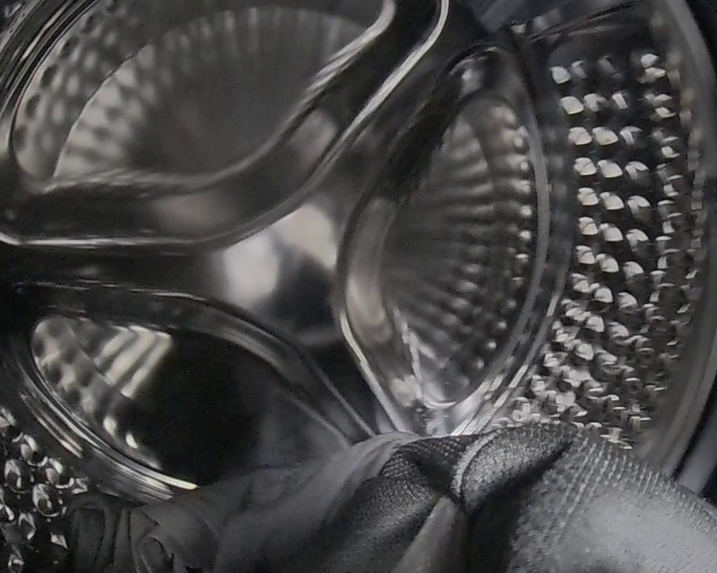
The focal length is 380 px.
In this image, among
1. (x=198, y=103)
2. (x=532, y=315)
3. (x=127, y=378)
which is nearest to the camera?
(x=198, y=103)

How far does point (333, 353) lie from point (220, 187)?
0.140 metres

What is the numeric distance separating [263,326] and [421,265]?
129 mm

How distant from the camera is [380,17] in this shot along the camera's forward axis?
255mm

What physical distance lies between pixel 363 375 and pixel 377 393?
2.4cm

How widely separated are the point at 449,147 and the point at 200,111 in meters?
0.184

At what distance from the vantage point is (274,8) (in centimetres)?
25.0

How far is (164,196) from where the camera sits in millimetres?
245

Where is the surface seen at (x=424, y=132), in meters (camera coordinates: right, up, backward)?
(0.045, 0.116, -0.273)

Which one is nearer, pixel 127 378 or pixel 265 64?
pixel 265 64

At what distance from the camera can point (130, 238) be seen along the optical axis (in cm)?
25.1

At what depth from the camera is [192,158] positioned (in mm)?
242

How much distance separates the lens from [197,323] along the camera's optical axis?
274 millimetres

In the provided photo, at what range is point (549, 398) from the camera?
325mm

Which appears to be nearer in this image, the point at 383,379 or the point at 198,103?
the point at 198,103

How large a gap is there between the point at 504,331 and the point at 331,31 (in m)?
0.316

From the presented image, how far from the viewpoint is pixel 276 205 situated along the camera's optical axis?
24.9 cm

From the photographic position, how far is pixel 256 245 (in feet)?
0.839

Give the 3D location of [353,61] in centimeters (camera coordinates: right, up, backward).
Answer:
(-1.1, 15.9, -25.5)

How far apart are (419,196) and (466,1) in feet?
0.528

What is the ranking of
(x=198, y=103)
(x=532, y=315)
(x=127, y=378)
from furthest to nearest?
1. (x=532, y=315)
2. (x=127, y=378)
3. (x=198, y=103)

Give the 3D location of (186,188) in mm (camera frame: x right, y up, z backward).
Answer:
(-113, 61, -245)
